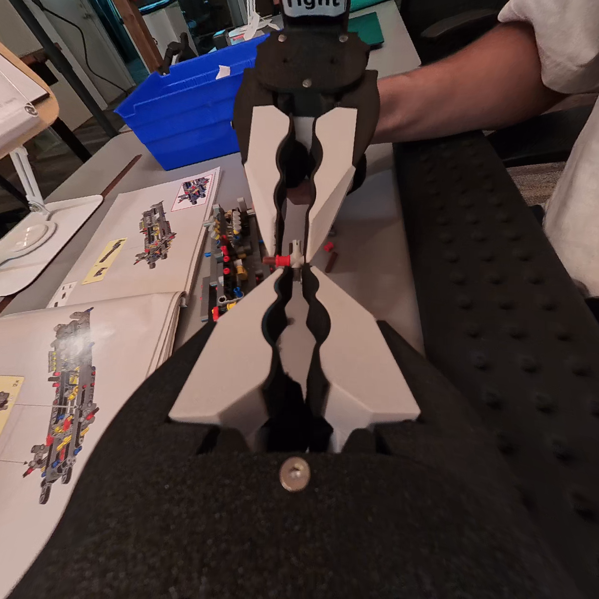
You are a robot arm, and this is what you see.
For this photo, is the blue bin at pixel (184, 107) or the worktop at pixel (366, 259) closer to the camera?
The worktop is closer.
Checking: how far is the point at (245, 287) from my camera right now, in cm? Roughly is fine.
About 25cm from the camera.
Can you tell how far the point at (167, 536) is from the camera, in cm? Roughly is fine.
About 4cm from the camera.
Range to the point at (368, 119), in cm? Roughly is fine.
Looks like 16cm.
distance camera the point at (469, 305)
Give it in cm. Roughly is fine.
Maybe 18cm.
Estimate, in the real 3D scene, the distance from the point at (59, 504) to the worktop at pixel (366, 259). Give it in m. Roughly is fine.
Best guess: 0.30m.
